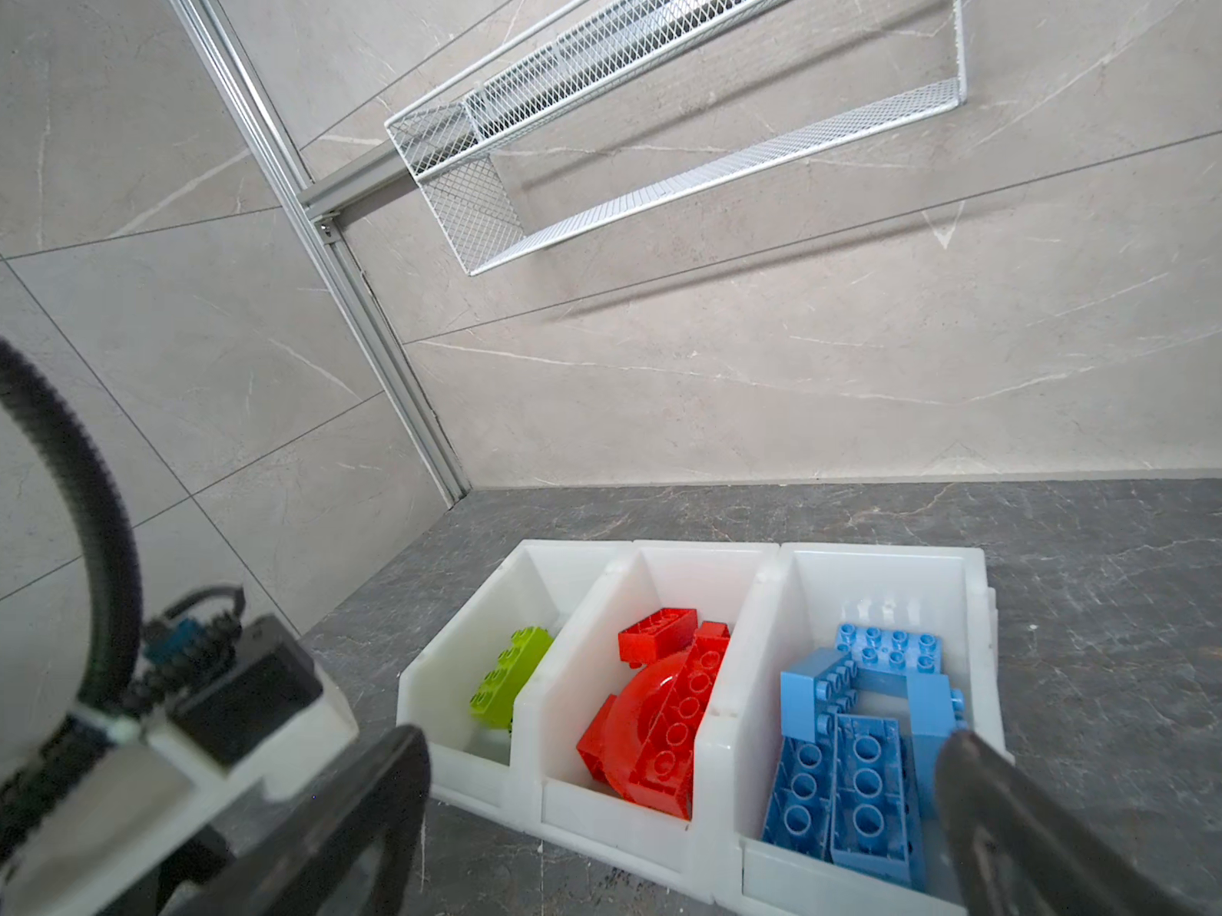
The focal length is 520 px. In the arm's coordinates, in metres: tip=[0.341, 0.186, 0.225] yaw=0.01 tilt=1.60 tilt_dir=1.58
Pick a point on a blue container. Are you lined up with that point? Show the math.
Blue container: pixel (968, 569)
Spot straight below the gripper: below the image
Error right in the image ≈ 0.130 m
Error up in the image ≈ 0.170 m
Image right, in the arm's axes = (cos(yaw), sin(yaw)) = (cos(0.01), sin(0.01)) = (1.000, 0.010)
Image up, in the arm's axes = (-sin(yaw), cos(yaw)) = (-0.010, 1.000)
Move = error right × image right + error up × image up = 0.130 × (1.000, 0.010) + 0.170 × (-0.010, 1.000) = (0.128, 0.171) m
Goal = tip + move = (0.341, 0.186) + (0.128, 0.171) = (0.469, 0.357) m
Distance to move = √(0.128² + 0.171²) = 0.214 m
Lined up (within 0.02 m)? 0.214 ≥ 0.02, so no
